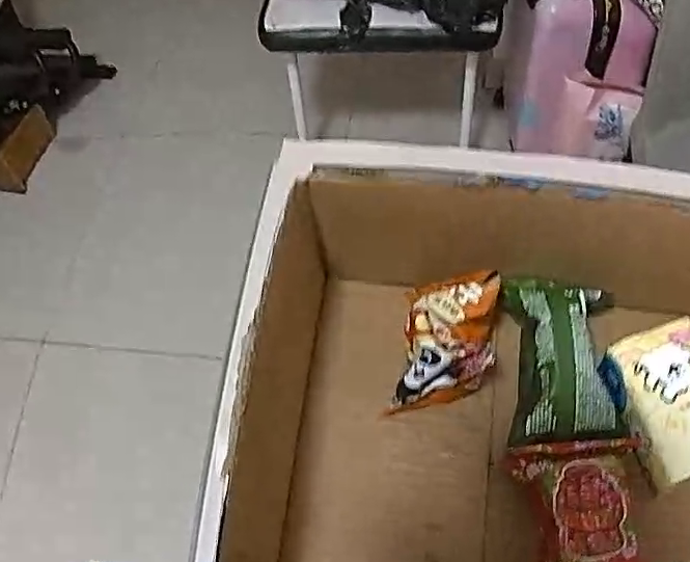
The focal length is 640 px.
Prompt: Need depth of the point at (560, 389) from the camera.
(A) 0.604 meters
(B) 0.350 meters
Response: B

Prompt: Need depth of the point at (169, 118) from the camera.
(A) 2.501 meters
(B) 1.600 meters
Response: B

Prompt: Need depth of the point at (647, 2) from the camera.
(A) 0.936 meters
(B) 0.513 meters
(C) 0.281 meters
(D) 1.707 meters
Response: A

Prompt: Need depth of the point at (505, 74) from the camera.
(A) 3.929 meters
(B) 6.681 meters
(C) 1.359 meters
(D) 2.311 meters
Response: C

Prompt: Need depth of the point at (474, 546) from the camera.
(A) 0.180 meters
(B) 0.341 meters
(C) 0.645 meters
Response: B

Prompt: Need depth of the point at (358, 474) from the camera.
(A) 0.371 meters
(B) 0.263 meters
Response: A

